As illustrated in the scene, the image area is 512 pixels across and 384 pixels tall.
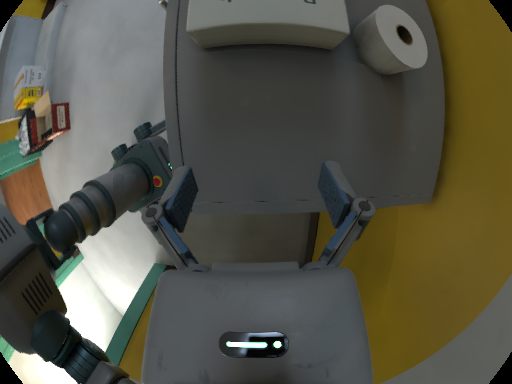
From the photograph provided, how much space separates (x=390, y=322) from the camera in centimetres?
28.1

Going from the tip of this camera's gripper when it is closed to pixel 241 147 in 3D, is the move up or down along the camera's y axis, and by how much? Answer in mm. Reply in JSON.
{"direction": "up", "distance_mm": 37}

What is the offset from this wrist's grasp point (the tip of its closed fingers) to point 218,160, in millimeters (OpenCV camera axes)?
(-44, -24, 69)

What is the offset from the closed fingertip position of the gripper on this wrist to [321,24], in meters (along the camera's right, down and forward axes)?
(0.057, -0.134, -0.032)

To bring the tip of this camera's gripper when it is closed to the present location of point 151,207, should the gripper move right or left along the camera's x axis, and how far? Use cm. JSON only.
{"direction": "left", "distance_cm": 6.3}

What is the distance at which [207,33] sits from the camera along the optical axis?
0.119 meters

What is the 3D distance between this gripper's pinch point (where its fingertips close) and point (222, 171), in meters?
0.085

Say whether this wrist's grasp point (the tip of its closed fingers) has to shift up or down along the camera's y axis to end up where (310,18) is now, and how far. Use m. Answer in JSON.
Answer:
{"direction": "up", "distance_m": 0.139}

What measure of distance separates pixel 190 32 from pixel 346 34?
14.2 cm

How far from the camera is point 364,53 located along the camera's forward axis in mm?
139

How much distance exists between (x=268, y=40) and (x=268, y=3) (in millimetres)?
46

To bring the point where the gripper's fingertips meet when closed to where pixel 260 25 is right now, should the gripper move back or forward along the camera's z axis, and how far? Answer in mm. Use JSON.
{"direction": "back", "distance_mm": 25}

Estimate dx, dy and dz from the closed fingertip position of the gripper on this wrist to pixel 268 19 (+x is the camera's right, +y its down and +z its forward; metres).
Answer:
(0.010, -0.134, -0.031)

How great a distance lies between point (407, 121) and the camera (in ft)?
0.573

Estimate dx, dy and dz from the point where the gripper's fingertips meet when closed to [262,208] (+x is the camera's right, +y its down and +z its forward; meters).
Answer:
(0.007, 0.033, 0.092)

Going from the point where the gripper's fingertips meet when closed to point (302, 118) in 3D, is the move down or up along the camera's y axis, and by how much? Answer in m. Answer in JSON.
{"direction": "up", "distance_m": 0.068}

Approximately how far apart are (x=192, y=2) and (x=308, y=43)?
12.6 cm

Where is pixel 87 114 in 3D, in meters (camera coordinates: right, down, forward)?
(-1.290, -0.593, 0.872)

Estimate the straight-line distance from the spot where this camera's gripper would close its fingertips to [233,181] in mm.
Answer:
84

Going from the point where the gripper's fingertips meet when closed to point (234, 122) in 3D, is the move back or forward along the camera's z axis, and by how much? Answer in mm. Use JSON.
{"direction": "forward", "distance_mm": 53}
